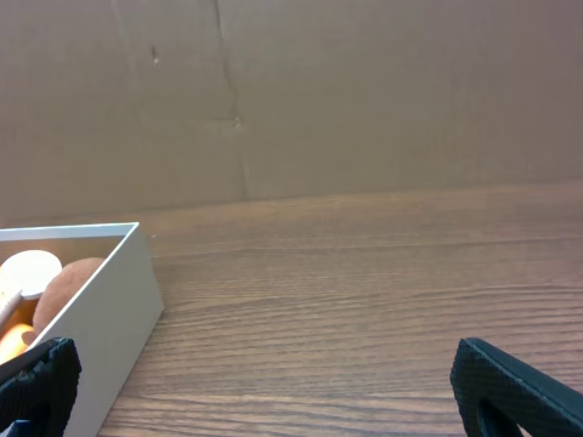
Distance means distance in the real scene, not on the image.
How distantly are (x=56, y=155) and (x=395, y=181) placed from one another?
1.774 ft

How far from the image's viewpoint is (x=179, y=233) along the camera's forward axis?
56.2cm

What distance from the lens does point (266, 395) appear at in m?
0.305

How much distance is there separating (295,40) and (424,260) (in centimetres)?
32.7

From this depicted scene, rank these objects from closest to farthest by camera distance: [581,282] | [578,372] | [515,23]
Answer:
[578,372] < [581,282] < [515,23]

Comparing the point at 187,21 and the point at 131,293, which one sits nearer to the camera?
the point at 131,293

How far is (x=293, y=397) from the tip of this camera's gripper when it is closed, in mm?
231

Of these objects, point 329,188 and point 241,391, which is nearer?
point 241,391

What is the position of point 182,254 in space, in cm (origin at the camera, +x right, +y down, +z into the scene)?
(-14.3, 4.7, 50.7)

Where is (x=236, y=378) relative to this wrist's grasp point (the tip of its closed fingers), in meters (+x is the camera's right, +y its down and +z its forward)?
(-0.038, 0.097, 0.226)

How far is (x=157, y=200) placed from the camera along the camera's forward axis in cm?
64.2

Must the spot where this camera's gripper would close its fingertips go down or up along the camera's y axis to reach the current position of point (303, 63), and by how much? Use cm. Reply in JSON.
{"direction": "up", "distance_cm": 24.7}

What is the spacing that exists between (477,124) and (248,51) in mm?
337

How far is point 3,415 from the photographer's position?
0.066 metres

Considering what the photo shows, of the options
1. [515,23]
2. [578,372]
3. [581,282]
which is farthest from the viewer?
[515,23]

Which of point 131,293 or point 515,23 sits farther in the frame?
point 515,23

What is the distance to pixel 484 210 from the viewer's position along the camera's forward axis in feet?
1.768

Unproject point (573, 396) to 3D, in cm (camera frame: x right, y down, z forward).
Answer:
(4.6, 2.9, 6.9)

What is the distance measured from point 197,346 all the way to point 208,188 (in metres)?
0.325

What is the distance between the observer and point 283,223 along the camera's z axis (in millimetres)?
560

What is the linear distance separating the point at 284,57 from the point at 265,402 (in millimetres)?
432

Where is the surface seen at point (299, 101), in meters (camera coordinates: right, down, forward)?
(0.010, -0.167, 0.563)

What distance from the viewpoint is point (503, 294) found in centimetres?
38.8

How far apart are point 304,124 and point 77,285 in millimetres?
386

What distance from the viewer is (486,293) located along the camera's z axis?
391 mm

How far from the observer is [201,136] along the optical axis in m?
0.590

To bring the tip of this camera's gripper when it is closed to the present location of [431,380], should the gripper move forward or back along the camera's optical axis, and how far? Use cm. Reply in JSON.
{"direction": "forward", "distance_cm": 21.2}
